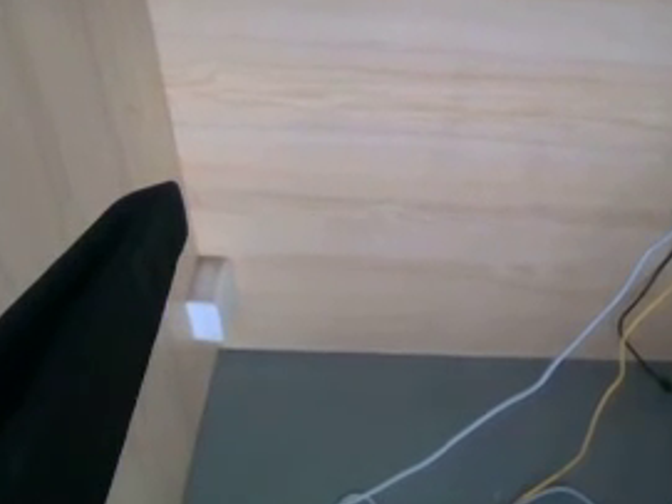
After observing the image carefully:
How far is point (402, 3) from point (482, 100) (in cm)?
14.4

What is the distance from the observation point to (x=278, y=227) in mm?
1069

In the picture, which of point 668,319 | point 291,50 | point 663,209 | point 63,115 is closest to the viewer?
point 63,115

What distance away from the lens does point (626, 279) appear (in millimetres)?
1104

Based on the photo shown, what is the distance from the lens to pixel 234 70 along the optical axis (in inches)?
35.82

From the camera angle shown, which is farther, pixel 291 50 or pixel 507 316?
pixel 507 316

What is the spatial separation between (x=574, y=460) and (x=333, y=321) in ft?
1.24

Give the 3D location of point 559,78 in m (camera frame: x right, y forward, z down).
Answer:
(0.240, 0.889, -0.183)

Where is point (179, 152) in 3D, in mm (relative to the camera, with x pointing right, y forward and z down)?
(-172, 995, -109)

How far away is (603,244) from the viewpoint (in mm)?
1059

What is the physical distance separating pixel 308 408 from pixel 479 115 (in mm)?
490

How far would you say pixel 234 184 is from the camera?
1.02 meters

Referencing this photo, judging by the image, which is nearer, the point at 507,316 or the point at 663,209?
the point at 663,209

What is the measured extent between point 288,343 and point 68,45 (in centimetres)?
63.7

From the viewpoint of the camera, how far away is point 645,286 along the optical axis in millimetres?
1106

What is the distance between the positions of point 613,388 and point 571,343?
86 millimetres

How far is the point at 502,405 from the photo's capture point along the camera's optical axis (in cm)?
116.9

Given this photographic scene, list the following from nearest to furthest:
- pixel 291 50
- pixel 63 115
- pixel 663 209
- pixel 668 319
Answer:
pixel 63 115 < pixel 291 50 < pixel 663 209 < pixel 668 319

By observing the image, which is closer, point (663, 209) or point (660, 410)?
point (663, 209)

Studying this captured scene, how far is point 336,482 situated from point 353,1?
0.61 metres

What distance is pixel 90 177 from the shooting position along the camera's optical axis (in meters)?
0.74

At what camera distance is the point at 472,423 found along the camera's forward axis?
1159 mm

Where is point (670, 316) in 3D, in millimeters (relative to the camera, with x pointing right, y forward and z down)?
(468, 1141, 94)
